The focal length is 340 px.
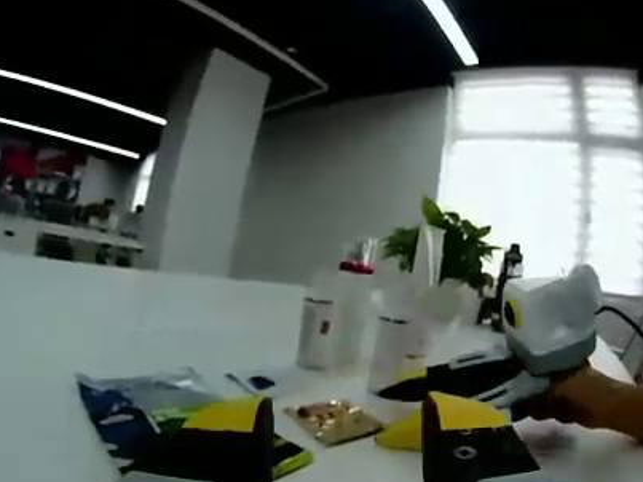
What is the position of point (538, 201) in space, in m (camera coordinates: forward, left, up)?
(1.958, -1.484, 0.271)

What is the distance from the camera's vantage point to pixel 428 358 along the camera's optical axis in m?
0.485

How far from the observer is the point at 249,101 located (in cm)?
289.9

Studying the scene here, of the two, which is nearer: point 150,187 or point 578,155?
point 578,155

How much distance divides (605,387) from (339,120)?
128.36 inches

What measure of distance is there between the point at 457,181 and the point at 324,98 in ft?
5.763

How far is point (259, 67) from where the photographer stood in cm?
299.4

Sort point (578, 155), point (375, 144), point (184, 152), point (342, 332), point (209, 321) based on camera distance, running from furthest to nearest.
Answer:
1. point (375, 144)
2. point (184, 152)
3. point (578, 155)
4. point (209, 321)
5. point (342, 332)

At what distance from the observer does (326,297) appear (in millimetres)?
376

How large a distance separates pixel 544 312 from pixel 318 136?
10.754 feet

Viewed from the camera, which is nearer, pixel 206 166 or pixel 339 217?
pixel 206 166

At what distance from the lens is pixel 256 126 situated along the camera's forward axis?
9.804 ft

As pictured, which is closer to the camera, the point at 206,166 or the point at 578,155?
the point at 578,155

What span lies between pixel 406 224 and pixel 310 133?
1492 mm

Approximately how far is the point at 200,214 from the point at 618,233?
10.188 ft

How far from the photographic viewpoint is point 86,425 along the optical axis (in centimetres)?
14.8

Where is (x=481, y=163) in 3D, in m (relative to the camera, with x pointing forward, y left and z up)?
(2.265, -1.182, 0.580)

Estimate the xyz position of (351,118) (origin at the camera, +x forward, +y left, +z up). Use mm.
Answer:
(3065, -281, 1166)

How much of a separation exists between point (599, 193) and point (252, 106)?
9.690 ft

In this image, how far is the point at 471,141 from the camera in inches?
91.88

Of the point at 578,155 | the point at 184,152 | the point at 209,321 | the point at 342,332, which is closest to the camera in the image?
the point at 342,332

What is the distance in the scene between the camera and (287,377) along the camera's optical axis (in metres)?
0.331

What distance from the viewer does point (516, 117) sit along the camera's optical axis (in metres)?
2.121
